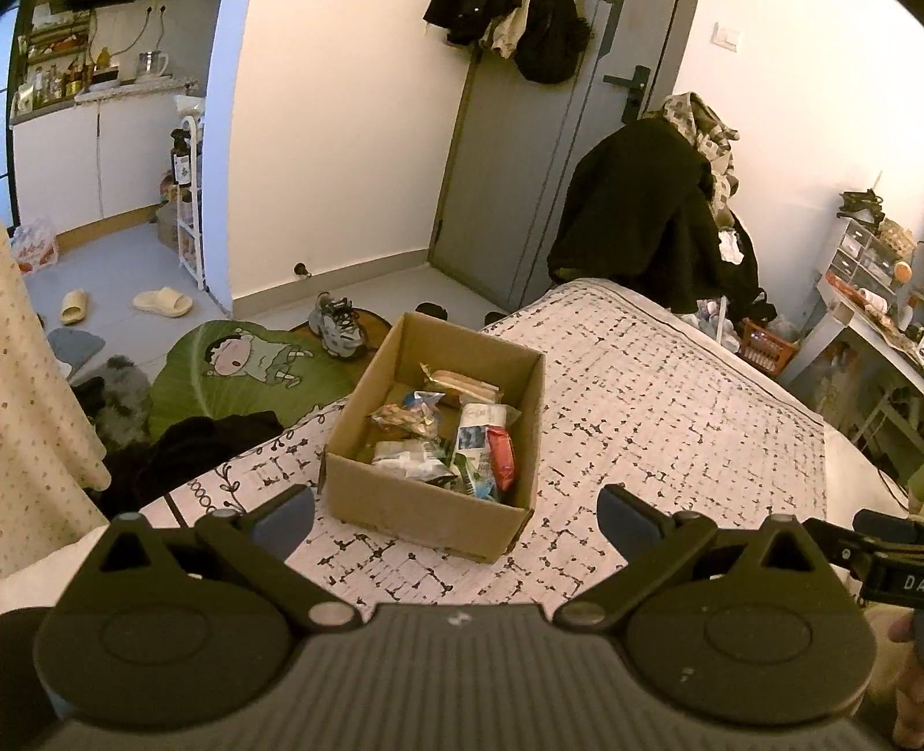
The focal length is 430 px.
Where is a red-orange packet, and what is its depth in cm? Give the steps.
Position in the image: (498, 439)
Opposite edges: (498, 427), (506, 490)
Span in pixels = √((506 - 498)² + (490 - 427)²) = 64 px
Actual span ≈ 5.3 cm
Distance from the camera = focal length × actual span / span in pixels = 430 × 5.3 / 64 = 35.6 cm
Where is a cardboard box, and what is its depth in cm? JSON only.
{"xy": [361, 494], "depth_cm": 30.9}
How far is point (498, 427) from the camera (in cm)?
37.1
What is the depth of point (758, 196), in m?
0.911
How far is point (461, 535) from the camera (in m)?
0.320
